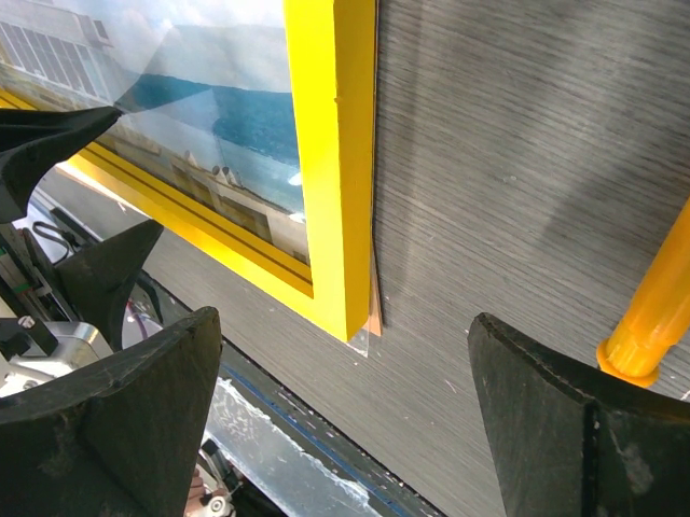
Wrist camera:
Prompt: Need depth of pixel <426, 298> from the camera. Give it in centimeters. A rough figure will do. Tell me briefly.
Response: The range from the camera to pixel <426, 298> is 22 centimeters.

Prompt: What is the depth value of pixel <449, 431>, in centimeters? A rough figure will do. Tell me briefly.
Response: In camera coordinates, pixel <449, 431> has a depth of 28 centimeters.

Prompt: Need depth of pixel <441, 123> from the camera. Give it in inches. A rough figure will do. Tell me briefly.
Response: The z-distance from the camera to pixel <441, 123> is 6 inches.

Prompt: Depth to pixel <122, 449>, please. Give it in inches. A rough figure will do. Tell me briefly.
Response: The estimated depth of pixel <122, 449> from the camera is 3 inches.

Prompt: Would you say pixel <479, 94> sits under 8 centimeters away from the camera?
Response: Nope.

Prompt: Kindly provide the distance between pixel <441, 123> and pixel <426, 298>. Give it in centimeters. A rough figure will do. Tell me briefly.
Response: Straight-line distance, pixel <441, 123> to pixel <426, 298>: 9 centimeters.

